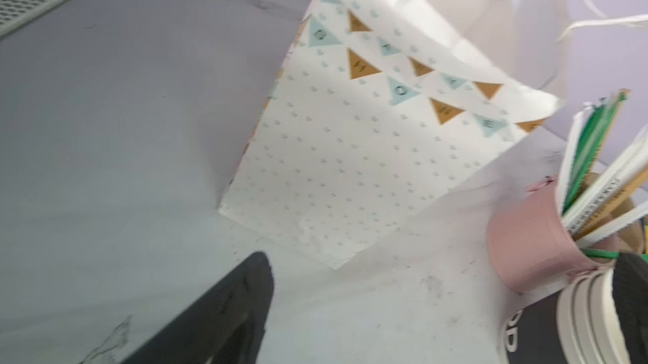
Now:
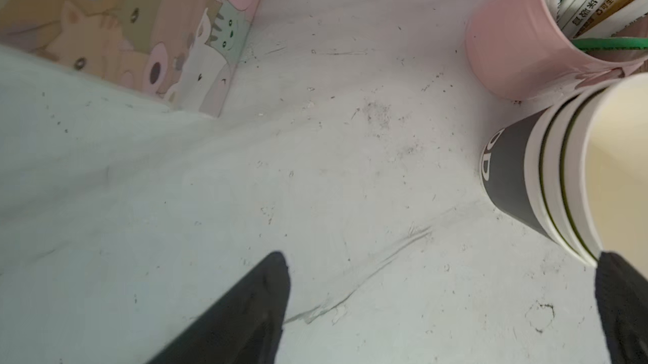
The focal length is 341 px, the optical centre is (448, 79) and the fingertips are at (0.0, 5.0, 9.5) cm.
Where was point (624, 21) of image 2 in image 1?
[592, 240]
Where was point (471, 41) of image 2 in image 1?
[491, 240]
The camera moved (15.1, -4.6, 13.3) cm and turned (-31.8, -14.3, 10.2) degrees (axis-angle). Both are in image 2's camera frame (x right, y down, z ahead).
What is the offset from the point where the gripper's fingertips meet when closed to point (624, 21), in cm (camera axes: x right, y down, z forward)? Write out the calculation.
Match in image 1: (592, 240)
Lens distortion: small
Corrected for the turn = (592, 240) rotated by (31.8, 14.3, -10.2) degrees = (702, 11)
Parallax in x = 702 - 624 = 78 px
Pixels from centre = 702 - 448 = 254 px
Depth = (focal length * move right - pixels from centre * move ahead) / parallax = (341 * 15.1 - 254 * 13.3) / 78 = (5149.1 - 3378.2) / 78 = 1770.9 / 78 = 22.7 cm
Right of the camera ~ 11.8 cm
Down from the camera ~ -3.6 cm
From the fingertips = (right, down, depth) - fingertips = (11.8, -3.6, 22.7) - (0.0, 5.0, 9.5) = (11.8, -8.6, 13.2) cm
Between the fingers? no
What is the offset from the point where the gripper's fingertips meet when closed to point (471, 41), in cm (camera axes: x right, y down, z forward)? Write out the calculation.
Match in image 1: (491, 240)
Lens distortion: small
Corrected for the turn = (491, 240) rotated by (31.8, 14.3, -10.2) degrees = (587, 26)
Parallax in x = 587 - 471 = 116 px
Pixels from centre = 587 - 448 = 139 px
Depth = (focal length * move right - pixels from centre * move ahead) / parallax = (341 * 15.1 - 139 * 13.3) / 116 = (5149.1 - 1848.7) / 116 = 3300.4 / 116 = 28.5 cm
Right of the camera ~ 1.9 cm
Down from the camera ~ -3.0 cm
From the fingertips = (right, down, depth) - fingertips = (1.9, -3.0, 28.5) - (0.0, 5.0, 9.5) = (1.9, -8.0, 19.0) cm
Between the fingers? no
